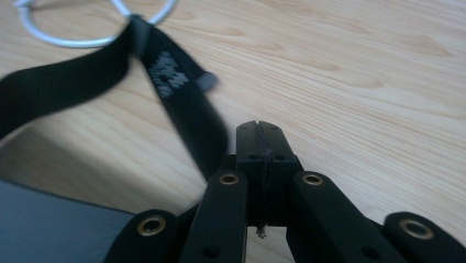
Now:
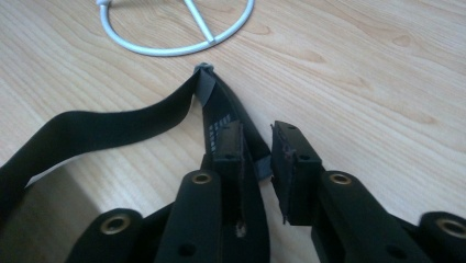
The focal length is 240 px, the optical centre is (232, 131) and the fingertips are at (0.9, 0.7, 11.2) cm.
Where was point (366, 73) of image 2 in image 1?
[279, 39]
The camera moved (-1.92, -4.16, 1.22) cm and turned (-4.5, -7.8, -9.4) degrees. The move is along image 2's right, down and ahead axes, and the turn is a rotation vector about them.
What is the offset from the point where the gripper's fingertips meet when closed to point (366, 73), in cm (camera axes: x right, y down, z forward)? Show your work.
In image 1: (279, 39)
Lens distortion: small
Without the rotation = (279, 39) rotated by (4.5, 7.8, 9.4) degrees = (334, 25)
Shift in y = 25 - 73 = -48 px
Pixels from centre = 25 - 131 = -106 px
Depth = (focal length * move down - pixels from centre * move ahead) / shift = (240 * (-4.16) - (-106) * 1.22) / (-48) = (-998.4 - (-129.32)) / (-48) = -869.08 / (-48) = 18.1 cm
Right of the camera = (x - centre x) * depth / focal length = (366 - 232) * 18.1 / 240 = 10.1 cm
Down from the camera = (y - centre y) * depth / focal length = (73 - 131) * 18.1 / 240 = -4.4 cm
Offset = (right, down, depth) - fingertips = (10.1, -4.4, 18.1) - (0.9, 0.7, 11.2) = (9.2, -5.1, 6.9) cm
Between the fingers? no
